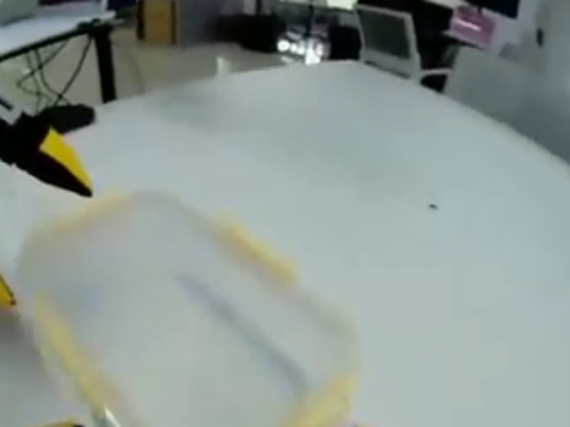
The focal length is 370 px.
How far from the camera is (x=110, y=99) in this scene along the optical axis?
0.766 m

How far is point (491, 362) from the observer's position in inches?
9.39

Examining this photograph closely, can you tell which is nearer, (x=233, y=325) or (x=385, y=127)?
(x=233, y=325)

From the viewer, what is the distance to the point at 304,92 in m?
0.685

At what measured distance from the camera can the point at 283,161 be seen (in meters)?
0.433

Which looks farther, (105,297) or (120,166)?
(120,166)

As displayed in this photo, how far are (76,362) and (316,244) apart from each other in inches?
8.22

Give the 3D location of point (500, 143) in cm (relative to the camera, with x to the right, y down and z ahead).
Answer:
(44.6, -15.4, 66.8)

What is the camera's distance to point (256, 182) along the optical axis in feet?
1.266

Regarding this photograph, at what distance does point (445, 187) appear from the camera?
0.446 m

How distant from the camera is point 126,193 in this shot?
0.344 m

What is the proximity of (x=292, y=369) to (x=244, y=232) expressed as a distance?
13.5cm

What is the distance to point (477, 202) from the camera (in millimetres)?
434

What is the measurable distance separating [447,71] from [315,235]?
7.438ft

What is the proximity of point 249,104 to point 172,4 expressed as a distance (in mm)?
4492

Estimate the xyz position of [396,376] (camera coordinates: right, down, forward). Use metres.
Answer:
(0.077, 0.102, 0.220)

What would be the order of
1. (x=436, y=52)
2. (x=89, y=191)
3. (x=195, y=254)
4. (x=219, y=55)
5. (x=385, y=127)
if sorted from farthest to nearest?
(x=219, y=55) → (x=436, y=52) → (x=385, y=127) → (x=195, y=254) → (x=89, y=191)

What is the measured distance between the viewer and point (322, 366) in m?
0.220

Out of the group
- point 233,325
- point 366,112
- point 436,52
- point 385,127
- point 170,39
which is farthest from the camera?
point 170,39

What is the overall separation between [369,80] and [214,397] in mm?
831

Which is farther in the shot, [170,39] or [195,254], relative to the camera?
[170,39]

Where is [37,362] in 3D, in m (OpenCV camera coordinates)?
(-0.152, 0.092, 0.183)

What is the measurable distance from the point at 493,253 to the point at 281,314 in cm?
24.9
